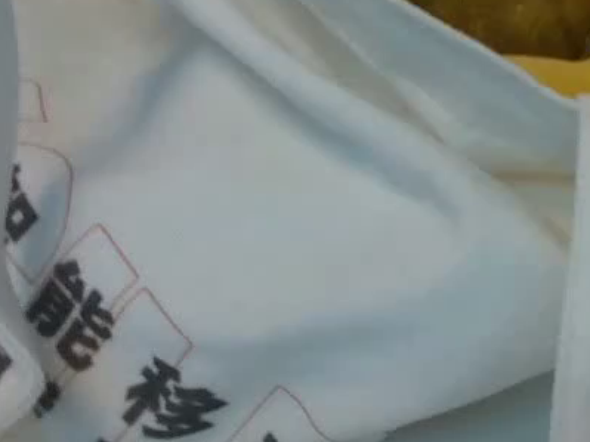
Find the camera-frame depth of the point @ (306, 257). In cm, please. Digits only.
25.3
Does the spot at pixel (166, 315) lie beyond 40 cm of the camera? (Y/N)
N
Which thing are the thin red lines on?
The thin red lines are on the pale, fabric-like material.
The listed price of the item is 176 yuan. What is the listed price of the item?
176 yuan
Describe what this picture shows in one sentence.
A close-up of a pale, creased piece of material with bold printed writing and thin red outlines, with something yellow and brown in the top right corner.
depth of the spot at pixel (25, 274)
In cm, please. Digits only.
27.8
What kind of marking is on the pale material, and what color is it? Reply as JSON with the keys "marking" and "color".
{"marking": "Chinese characters", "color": "black"}
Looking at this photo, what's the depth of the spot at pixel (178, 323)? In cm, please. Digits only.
26.4
